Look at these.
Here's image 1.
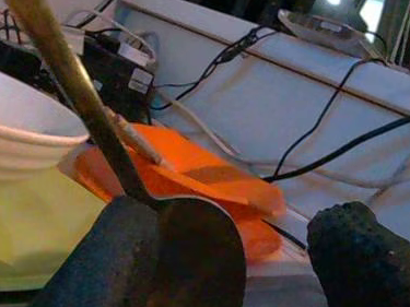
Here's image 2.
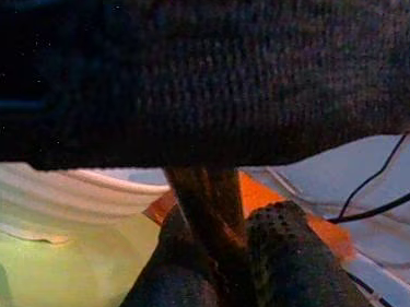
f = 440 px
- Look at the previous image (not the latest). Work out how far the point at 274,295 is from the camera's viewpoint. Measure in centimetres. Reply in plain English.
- Looks like 37.6 cm.
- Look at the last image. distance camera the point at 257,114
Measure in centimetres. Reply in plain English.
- Maybe 5.4 cm.
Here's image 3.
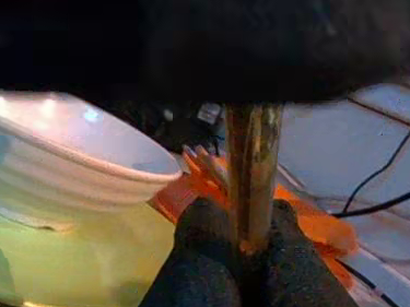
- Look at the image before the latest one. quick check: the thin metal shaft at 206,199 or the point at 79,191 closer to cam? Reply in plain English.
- The thin metal shaft at 206,199 is the nearer one.
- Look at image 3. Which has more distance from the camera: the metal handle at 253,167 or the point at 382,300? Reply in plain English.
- That's the point at 382,300.
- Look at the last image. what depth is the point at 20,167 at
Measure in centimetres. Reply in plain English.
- 21.6 cm or so.
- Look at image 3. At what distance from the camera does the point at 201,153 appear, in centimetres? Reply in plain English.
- Roughly 34.0 cm.
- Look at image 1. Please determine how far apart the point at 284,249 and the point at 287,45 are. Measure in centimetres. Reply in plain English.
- The distance is about 27.6 cm.
